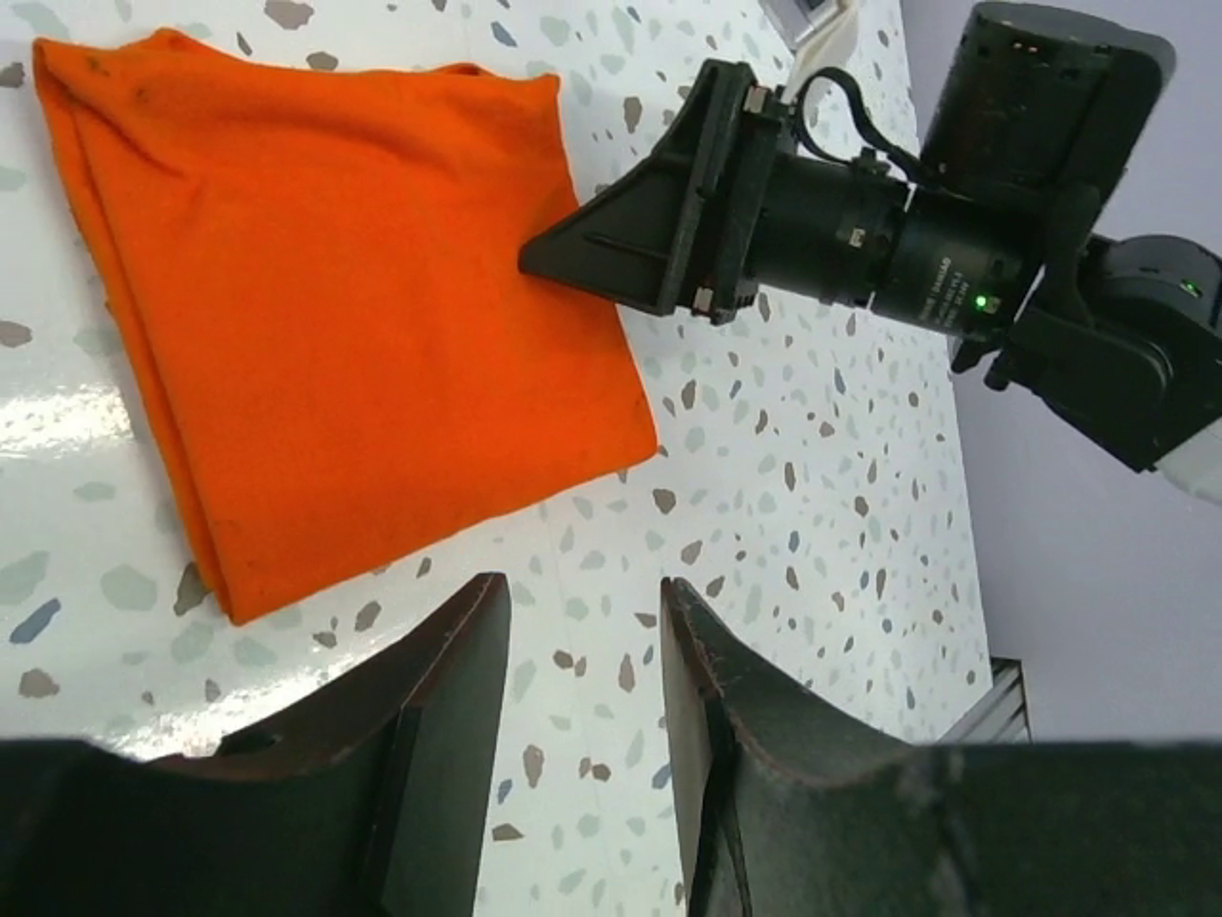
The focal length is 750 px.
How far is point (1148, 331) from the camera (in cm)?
25.8
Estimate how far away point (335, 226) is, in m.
0.30
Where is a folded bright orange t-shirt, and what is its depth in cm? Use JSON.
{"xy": [344, 325], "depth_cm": 29.9}
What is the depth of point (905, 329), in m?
0.66
